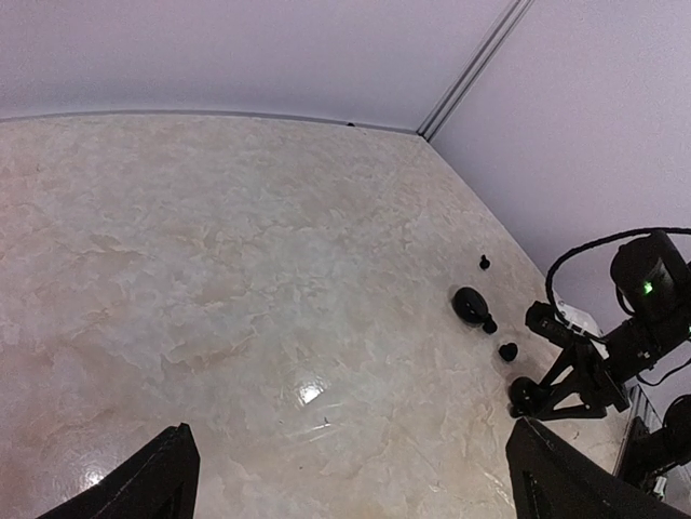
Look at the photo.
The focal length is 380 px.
Camera distance of the surface at (122, 426)?
A. 20 cm
B. 9 cm
A. 20 cm
Camera distance of the surface at (98, 460)?
A. 30 cm
B. 11 cm
C. 6 cm
D. 18 cm
D. 18 cm
Camera distance of the surface at (470, 161)?
A. 284 cm
B. 81 cm
C. 152 cm
B. 81 cm
Camera distance of the surface at (550, 116)?
A. 66 cm
B. 103 cm
A. 66 cm
Camera distance of the surface at (153, 360)?
A. 7 cm
B. 24 cm
C. 43 cm
D. 13 cm
B. 24 cm
